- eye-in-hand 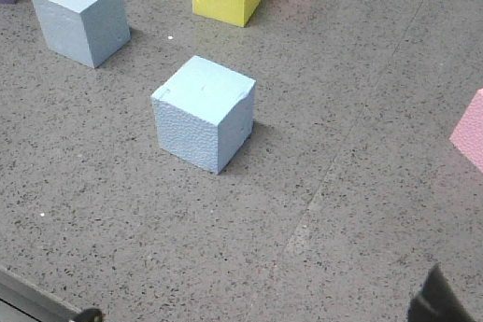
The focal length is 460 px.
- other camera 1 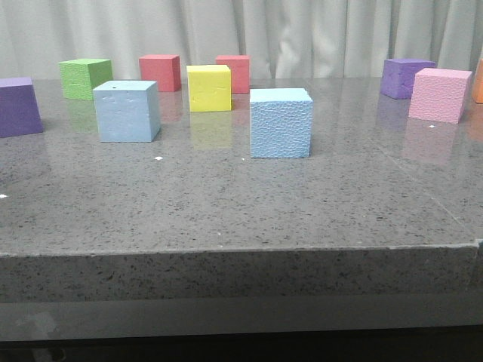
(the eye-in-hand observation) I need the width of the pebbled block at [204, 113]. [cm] 9.0 centimeters
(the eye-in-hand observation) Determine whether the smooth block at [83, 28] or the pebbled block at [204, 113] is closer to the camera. the pebbled block
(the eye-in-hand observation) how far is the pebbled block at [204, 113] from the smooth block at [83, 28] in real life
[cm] 16.6 centimeters
